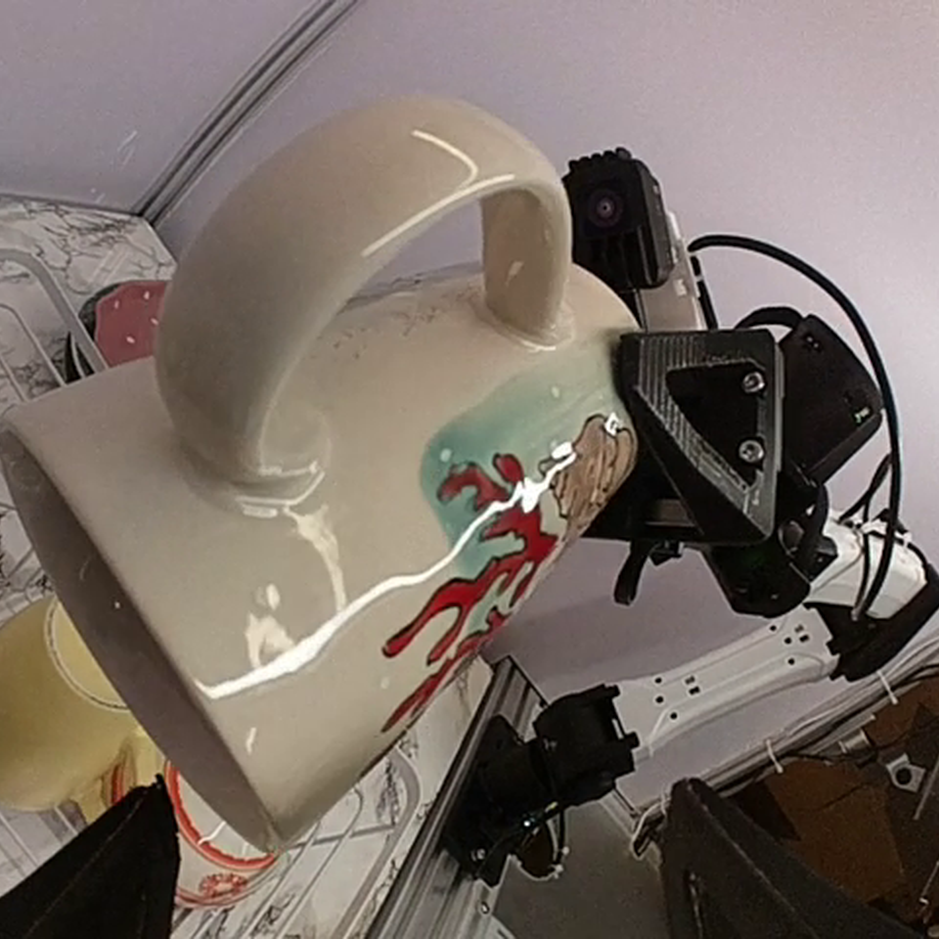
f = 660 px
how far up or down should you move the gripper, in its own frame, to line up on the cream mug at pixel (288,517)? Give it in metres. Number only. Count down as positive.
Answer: -0.047
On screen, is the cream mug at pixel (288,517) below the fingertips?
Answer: Nope
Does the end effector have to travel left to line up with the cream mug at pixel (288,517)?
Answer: Yep
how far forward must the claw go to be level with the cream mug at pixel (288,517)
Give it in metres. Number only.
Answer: 0.014
